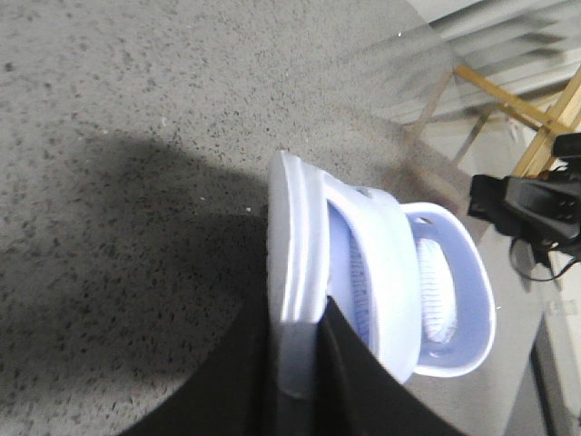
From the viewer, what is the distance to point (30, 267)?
0.157 metres

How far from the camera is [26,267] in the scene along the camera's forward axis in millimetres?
156

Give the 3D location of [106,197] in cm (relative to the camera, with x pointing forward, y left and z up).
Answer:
(18.6, 7.6, 0.1)

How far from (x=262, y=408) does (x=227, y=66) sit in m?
0.219

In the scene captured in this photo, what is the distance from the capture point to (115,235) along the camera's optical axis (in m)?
0.187

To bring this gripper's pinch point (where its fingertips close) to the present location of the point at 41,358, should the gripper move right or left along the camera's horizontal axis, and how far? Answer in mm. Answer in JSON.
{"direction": "left", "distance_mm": 85}

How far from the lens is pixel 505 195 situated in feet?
1.209

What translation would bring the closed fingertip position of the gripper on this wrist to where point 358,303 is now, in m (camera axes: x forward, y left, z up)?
(0.053, -0.026, -0.006)

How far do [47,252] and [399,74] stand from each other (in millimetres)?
504

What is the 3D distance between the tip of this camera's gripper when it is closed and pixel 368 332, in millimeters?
55

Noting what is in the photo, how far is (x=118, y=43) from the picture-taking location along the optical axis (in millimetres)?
206

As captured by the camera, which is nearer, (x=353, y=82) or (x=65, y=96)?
(x=65, y=96)

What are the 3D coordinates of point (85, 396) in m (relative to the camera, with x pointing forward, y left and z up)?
(0.165, 0.075, -0.072)

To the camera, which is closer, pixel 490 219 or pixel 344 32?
pixel 490 219

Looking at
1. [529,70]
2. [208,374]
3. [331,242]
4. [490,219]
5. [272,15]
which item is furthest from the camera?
[529,70]

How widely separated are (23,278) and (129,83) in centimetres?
9.8

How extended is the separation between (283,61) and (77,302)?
0.742ft

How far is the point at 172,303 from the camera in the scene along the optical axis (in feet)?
0.673

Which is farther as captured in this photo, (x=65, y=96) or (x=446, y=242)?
(x=446, y=242)

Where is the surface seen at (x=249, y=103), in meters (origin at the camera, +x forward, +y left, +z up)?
(0.284, 0.027, 0.062)

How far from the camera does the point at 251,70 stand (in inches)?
11.52

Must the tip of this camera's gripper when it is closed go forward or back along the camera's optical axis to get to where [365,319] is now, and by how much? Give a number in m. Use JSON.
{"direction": "forward", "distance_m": 0.051}

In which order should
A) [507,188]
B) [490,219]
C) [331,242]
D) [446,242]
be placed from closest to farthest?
[331,242] < [446,242] < [507,188] < [490,219]

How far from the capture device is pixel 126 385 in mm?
179

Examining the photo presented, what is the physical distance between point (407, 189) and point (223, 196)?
0.321 metres

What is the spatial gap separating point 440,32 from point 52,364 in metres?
0.824

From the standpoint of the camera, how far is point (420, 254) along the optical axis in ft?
0.783
